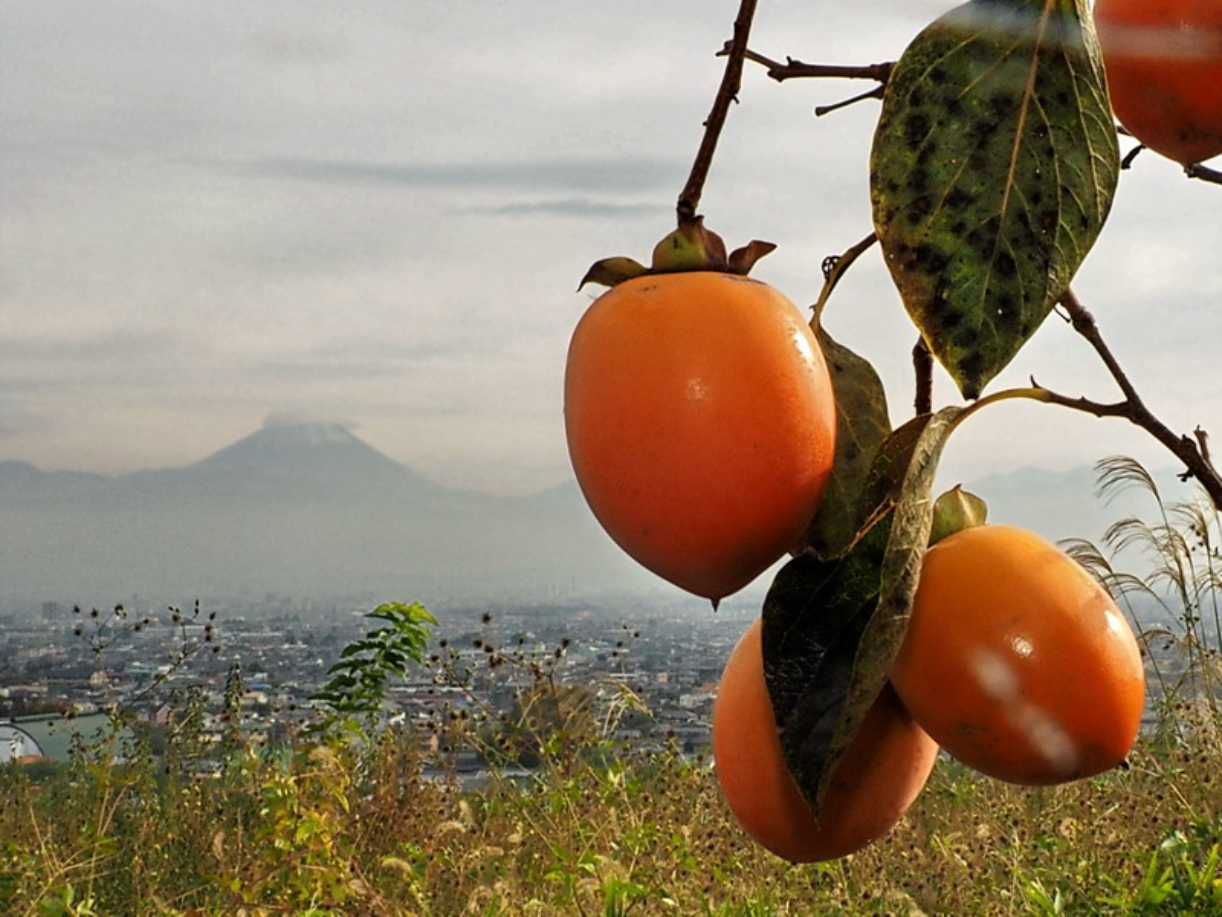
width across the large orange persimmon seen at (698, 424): 69 mm
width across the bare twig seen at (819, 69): 4 mm
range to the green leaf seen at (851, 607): 533 mm
